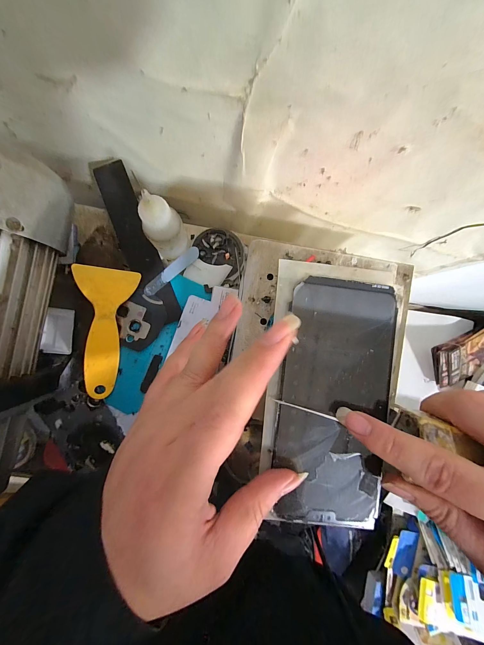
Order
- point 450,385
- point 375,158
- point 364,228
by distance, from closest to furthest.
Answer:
point 375,158 < point 364,228 < point 450,385

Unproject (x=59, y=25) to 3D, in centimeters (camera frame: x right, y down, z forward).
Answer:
(-11.8, -19.2, 16.4)

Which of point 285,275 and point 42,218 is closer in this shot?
point 285,275

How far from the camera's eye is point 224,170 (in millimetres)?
279

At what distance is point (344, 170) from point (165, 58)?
176 millimetres

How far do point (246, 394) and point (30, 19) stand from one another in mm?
272

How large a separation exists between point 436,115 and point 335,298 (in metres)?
0.158

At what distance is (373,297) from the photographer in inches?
6.65

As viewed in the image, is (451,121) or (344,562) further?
(344,562)

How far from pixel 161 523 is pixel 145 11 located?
0.891 ft

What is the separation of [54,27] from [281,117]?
16.1 centimetres

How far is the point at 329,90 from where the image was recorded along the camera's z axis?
0.177 meters

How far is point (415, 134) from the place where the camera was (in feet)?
0.663

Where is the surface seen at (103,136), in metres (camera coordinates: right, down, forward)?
(-0.142, -0.190, 0.259)

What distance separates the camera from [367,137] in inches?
8.30

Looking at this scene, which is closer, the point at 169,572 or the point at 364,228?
the point at 169,572

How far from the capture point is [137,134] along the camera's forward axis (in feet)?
0.816

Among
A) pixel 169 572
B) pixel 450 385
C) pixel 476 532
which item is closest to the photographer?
pixel 169 572

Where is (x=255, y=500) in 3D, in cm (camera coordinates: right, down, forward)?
(0.8, 9.9, 14.1)

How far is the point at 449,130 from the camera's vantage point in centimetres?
19.2

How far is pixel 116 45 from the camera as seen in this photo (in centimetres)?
17.0

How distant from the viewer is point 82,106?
22.4cm

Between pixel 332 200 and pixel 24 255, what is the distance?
0.308 m
